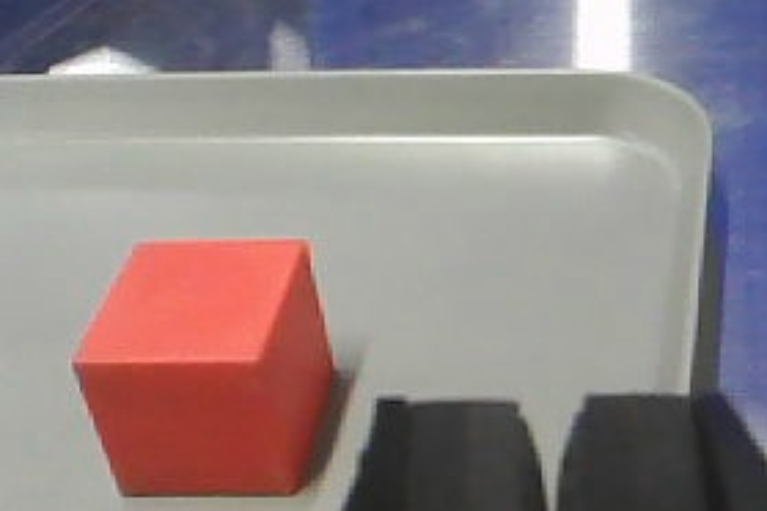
[INFO] the red block at pixel (204, 372) measured width (metres): 0.052
[INFO] depth at the red block at pixel (204, 372) (metres): 0.246
